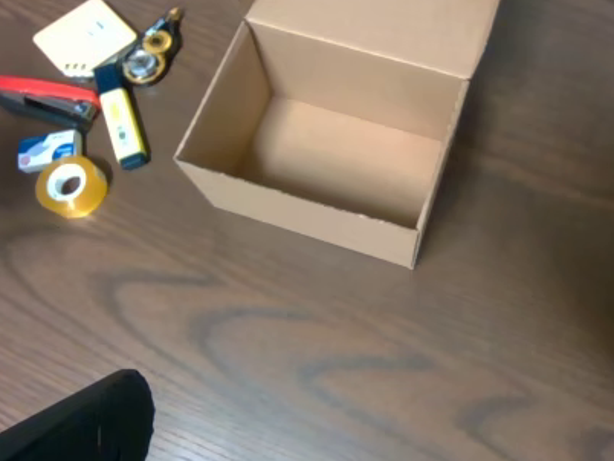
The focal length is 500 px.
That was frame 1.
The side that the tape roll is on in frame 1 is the left.
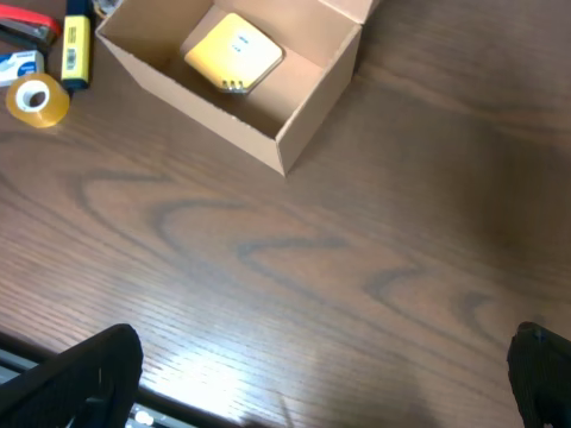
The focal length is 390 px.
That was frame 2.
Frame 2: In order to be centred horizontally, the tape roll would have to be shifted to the right.
